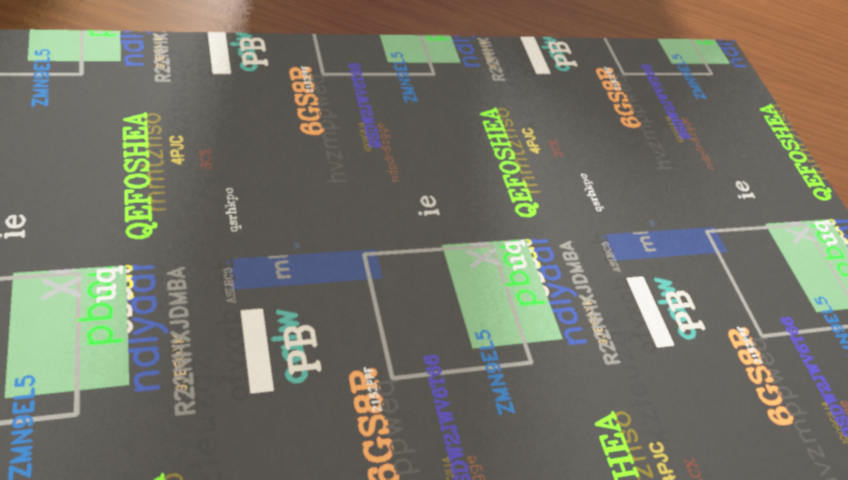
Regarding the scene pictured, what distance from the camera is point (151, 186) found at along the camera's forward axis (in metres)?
0.190

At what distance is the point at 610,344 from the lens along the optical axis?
189mm

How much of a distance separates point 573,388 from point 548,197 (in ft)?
0.181

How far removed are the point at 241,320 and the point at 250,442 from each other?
0.027 m

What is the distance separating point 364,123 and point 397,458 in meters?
0.092

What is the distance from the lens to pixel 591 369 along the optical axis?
18.4 centimetres

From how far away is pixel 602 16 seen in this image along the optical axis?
30.3 centimetres

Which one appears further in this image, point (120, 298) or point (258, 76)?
point (258, 76)

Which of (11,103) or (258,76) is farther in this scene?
(258,76)

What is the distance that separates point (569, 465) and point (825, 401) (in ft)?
0.225

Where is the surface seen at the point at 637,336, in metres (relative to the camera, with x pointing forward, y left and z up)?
(0.192, -0.050, -0.023)

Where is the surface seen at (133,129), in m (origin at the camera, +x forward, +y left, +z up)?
(0.199, 0.070, 0.027)

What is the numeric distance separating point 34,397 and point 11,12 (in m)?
0.139

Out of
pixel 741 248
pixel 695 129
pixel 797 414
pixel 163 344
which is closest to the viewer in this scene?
pixel 163 344

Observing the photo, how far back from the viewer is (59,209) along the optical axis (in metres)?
0.181

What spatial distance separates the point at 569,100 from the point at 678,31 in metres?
0.094

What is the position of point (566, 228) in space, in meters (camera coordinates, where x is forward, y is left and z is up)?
(0.208, -0.036, 0.003)

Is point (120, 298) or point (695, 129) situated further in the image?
point (695, 129)

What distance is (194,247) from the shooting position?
182mm

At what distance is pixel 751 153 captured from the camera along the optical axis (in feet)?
0.792

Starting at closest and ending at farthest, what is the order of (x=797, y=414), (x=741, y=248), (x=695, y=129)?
(x=797, y=414)
(x=741, y=248)
(x=695, y=129)

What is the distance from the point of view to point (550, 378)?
0.180 meters

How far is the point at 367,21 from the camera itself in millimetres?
273
